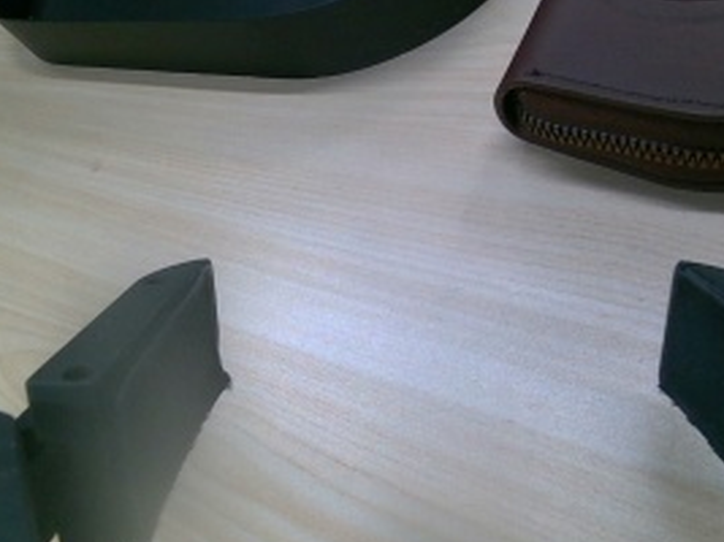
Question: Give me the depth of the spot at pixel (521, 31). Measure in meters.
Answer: 0.190 m

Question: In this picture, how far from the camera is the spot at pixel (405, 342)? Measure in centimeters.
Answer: 15.5 cm

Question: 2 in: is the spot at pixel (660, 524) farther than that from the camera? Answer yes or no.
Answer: yes

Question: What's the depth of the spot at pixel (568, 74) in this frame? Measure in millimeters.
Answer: 140 mm

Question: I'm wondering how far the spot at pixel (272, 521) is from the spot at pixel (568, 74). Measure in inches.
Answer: 5.1 in

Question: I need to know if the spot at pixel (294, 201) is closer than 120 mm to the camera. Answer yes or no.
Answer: no

